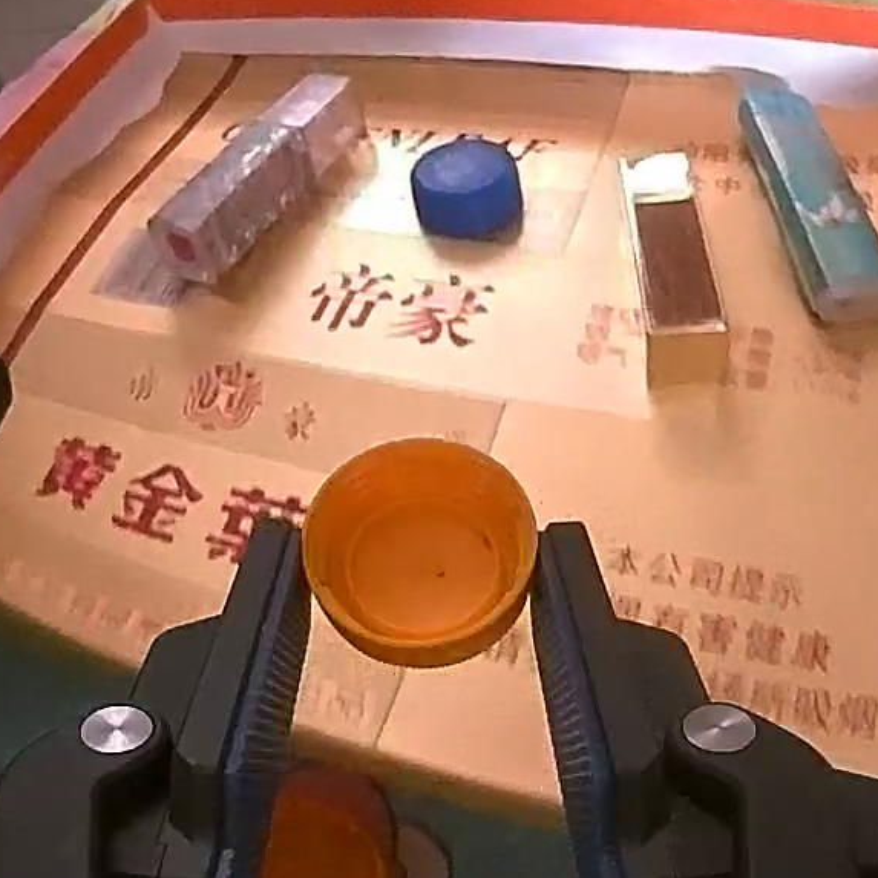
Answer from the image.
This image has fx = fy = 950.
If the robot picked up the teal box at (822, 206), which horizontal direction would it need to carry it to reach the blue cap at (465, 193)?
Left.
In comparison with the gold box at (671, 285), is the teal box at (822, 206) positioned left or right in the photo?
Right.
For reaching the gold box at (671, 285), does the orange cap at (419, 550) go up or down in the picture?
Up.
